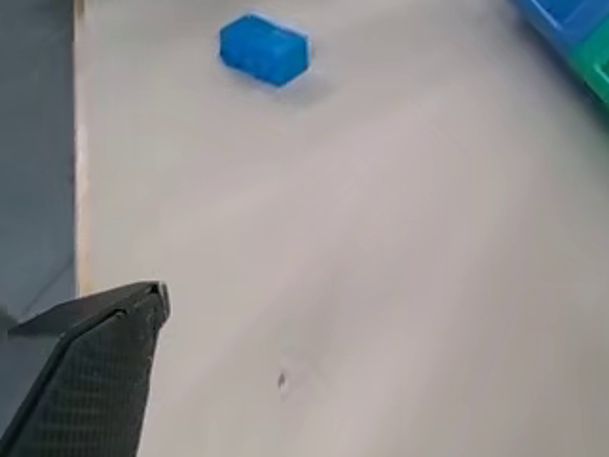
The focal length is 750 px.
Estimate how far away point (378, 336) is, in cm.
22.4
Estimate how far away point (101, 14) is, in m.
0.340
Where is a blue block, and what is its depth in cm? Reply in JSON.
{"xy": [264, 50], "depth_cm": 29.1}
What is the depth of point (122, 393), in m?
0.086
